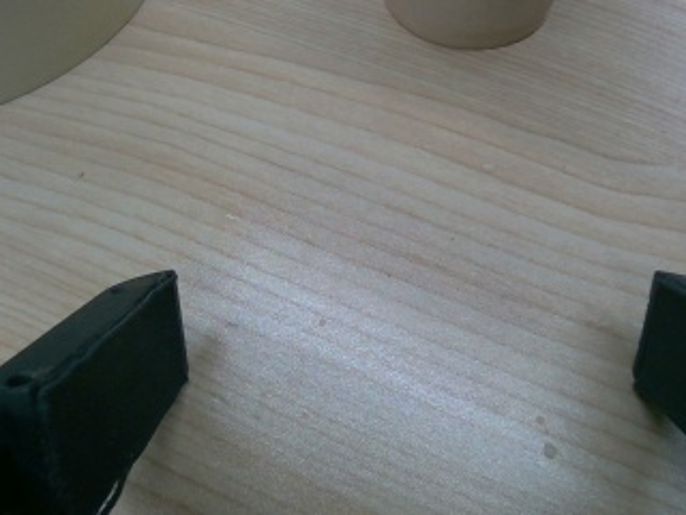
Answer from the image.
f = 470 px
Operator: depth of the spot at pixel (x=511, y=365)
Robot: About 9.7 cm.
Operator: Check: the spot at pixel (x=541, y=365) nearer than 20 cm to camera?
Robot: Yes.
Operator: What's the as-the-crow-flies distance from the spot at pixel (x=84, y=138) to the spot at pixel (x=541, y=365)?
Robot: About 12.9 cm.
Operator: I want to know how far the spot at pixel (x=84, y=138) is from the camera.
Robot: About 13.0 cm.
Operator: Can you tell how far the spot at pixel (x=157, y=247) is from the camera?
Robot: About 11.4 cm.
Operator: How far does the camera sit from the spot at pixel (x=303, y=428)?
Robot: About 9.4 cm.
